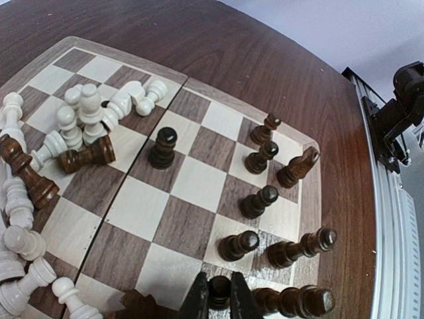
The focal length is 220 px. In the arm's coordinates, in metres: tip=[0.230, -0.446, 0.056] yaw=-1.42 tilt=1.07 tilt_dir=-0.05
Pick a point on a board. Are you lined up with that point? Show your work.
Board: pixel (192, 182)
Where the gripper would land if lowered vertically: (220, 281)
Offset right in the image ≈ -0.013 m
Offset up in the image ≈ 0.060 m
Image right, in the arm's axes = (cos(yaw), sin(yaw)) = (cos(-1.42), sin(-1.42)) = (0.150, -0.989)
Image up, in the arm's axes = (-sin(yaw), cos(yaw)) = (0.989, 0.150)
Move = offset right * image right + offset up * image up = -0.013 * (0.150, -0.989) + 0.060 * (0.989, 0.150) = (0.057, 0.022) m
New position = tip + move = (0.230, -0.446) + (0.057, 0.022) = (0.287, -0.424) m
Distance to move = sqrt(0.057^2 + 0.022^2) = 0.061 m
Lined up (within 0.02 m)? 0.061 >= 0.02, so no
